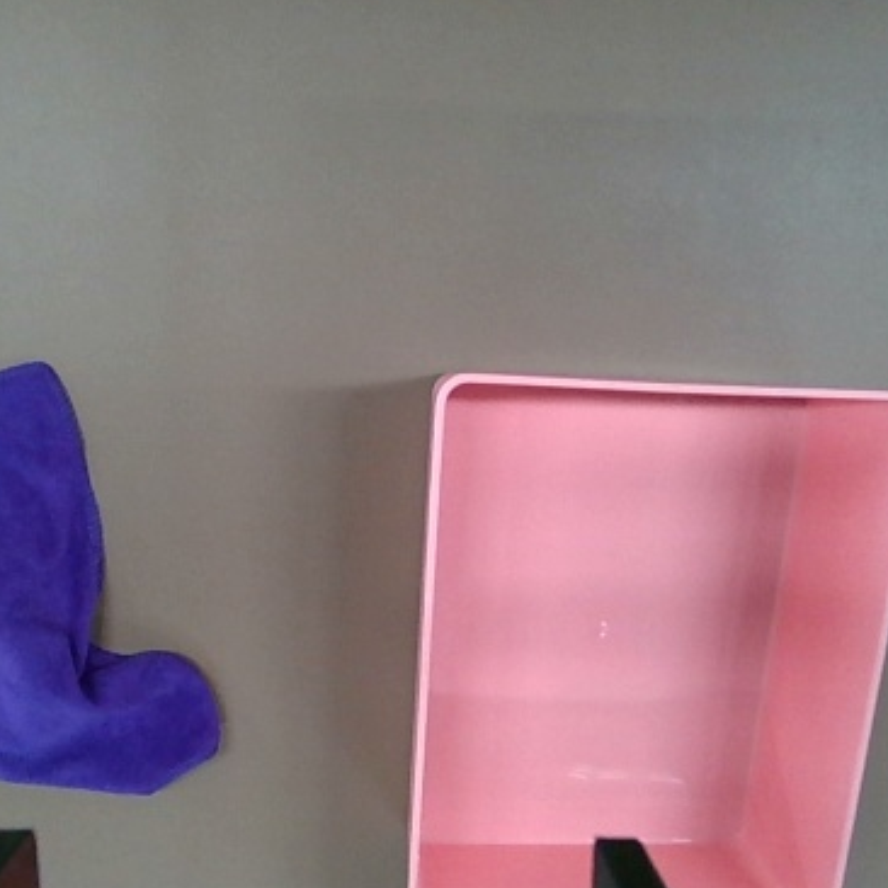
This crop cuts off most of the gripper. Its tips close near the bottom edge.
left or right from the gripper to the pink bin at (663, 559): right
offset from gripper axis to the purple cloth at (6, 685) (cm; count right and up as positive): [-20, -8]
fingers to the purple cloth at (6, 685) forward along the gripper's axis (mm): 360
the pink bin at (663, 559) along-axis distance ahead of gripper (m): 0.40
